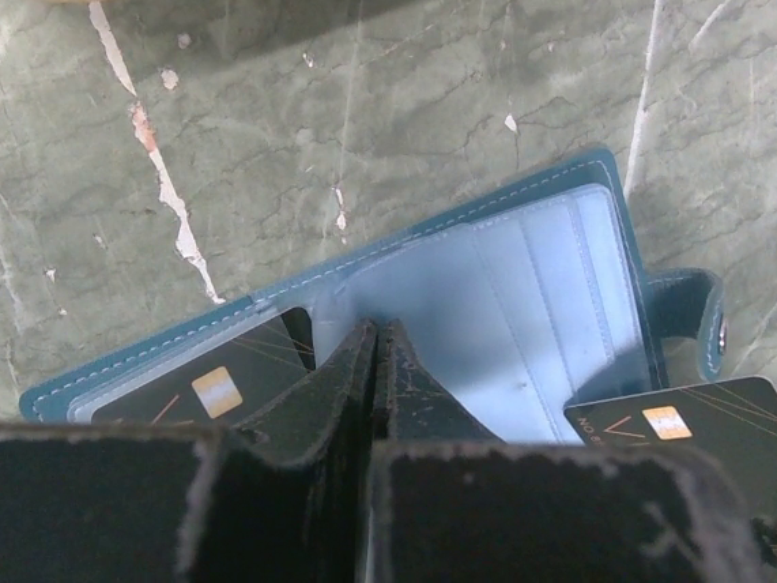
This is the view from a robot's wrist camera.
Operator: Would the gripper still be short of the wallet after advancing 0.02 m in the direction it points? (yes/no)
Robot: no
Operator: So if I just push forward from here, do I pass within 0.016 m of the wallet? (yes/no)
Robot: no
